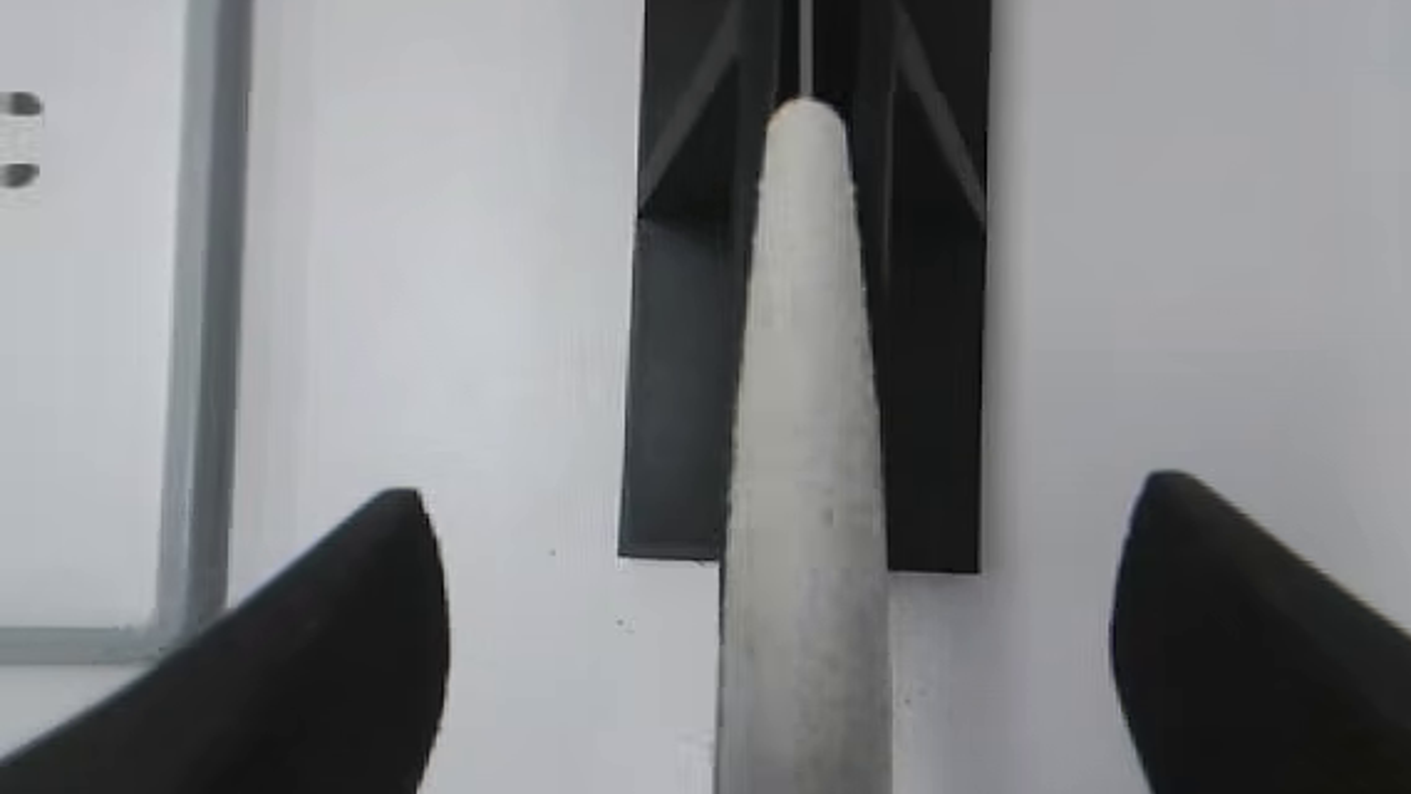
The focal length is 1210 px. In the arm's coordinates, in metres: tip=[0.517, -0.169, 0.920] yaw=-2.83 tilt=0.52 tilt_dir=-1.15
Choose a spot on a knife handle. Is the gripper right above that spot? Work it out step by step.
Knife handle: pixel (799, 569)
Going straight down, the gripper lands at: (790, 570)
Error right in the image ≈ 0.001 m
Error up in the image ≈ 0.000 m
Image right, in the arm's axes = (cos(yaw), sin(yaw)) = (cos(-2.83), sin(-2.83)) = (-0.952, -0.307)
Image up, in the arm's axes = (-sin(yaw), cos(yaw)) = (0.307, -0.952)
Move = error right × image right + error up × image up = 0.001 × (-0.952, -0.307) + 0.000 × (0.307, -0.952) = (-0.001, 0.000) m
New position = tip + move = (0.517, -0.169) + (-0.001, 0.000) = (0.516, -0.169) m
Length of the move = √((-0.001)² + 0.000²) = 0.001 m
Lined up (within 0.02 m)? 0.001 < 0.02, so yes
